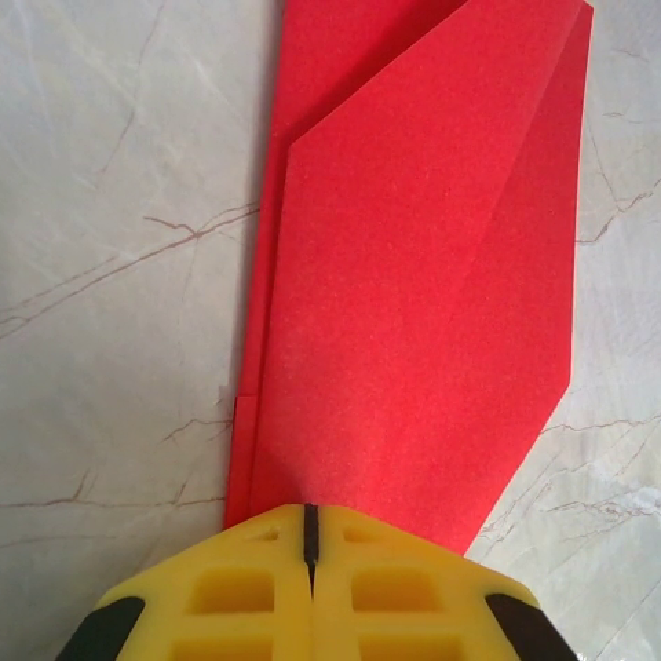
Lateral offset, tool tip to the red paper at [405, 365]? Right 18 millimeters.
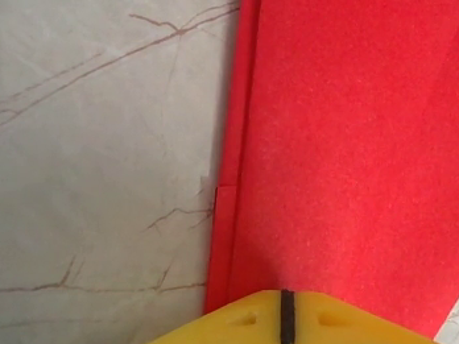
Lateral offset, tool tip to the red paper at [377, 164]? Right 18 millimeters.
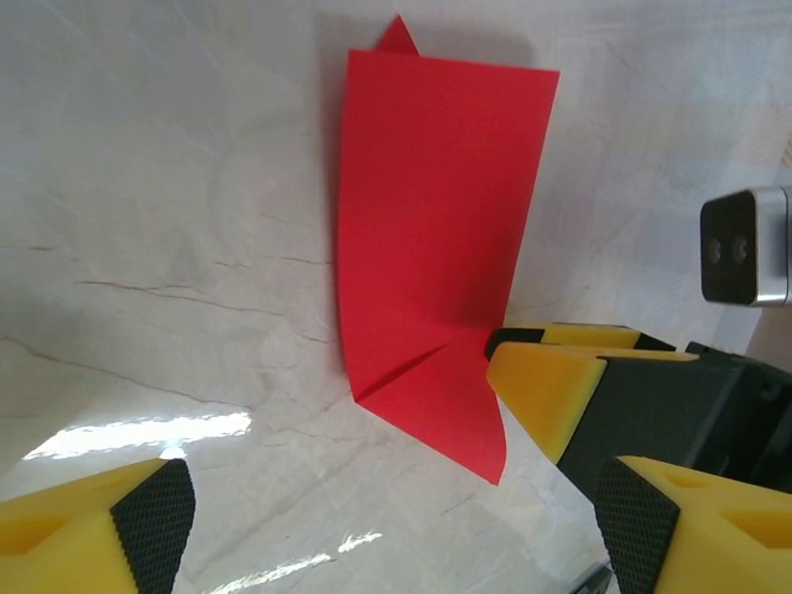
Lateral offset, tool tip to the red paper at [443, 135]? Right 16 millimeters.
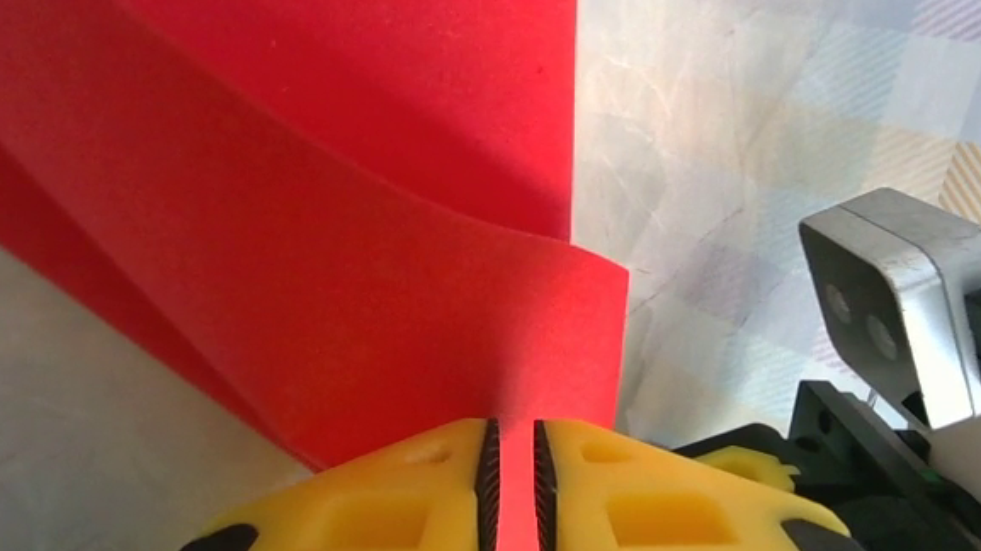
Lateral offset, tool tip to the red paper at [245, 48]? Left 25 millimeters.
